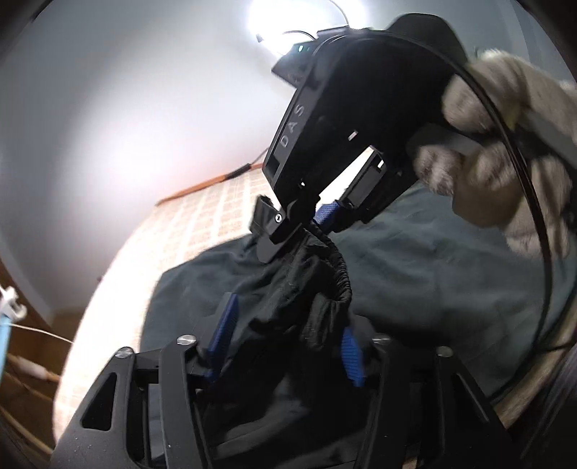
Query: Please identify which of the spot at (x=189, y=354) and the spot at (x=113, y=189) is nearest the camera.
Result: spot at (x=189, y=354)
Query: Give me the depth of the spot at (x=180, y=77). Answer in millimetres. Digits only.
Result: 403
Query: How far does the spot at (x=229, y=326) lie from the point of view of this shot (millimetres)? Digits only.
Result: 88
Query: From where this photo was taken, how far away is the spot at (x=354, y=264) (millimetres)? Digits only.
Result: 203
Query: Which is the far one, the spot at (x=445, y=251) or the spot at (x=213, y=106)?
Result: spot at (x=213, y=106)
